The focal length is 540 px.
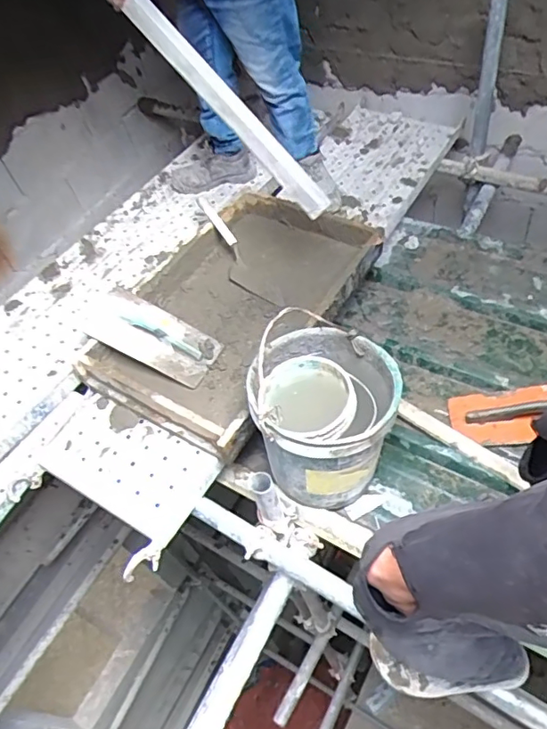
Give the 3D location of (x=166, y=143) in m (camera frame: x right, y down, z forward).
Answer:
(-0.535, -1.098, 2.690)

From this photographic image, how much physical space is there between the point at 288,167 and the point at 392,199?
1.898ft

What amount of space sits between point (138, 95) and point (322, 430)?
216.7 centimetres

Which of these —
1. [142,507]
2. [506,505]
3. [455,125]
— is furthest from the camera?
[455,125]

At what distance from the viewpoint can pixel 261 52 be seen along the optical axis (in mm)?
1471

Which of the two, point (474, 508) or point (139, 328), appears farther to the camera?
point (139, 328)

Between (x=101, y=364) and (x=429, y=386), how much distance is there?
86.8 centimetres

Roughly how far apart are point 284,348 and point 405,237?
823mm

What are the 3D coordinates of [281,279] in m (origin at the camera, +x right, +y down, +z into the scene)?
(0.022, -0.247, 1.569)

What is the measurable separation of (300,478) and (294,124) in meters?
1.096

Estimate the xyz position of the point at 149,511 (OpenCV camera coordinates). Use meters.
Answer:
(-0.282, 0.334, 1.224)

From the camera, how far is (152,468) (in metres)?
1.286

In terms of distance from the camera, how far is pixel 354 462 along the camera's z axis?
1.102m

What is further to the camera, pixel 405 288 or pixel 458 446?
pixel 405 288

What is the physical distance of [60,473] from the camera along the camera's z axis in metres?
1.336

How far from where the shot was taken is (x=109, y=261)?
5.840ft

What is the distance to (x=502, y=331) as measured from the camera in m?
1.531

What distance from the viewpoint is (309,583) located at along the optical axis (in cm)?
115.9

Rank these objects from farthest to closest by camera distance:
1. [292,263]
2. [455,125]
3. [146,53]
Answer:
[146,53]
[455,125]
[292,263]

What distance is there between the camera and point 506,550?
52.6 centimetres

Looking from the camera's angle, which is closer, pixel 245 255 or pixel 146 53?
pixel 245 255

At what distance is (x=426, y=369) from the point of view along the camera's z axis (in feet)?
4.870

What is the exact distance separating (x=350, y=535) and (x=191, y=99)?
2.116 metres
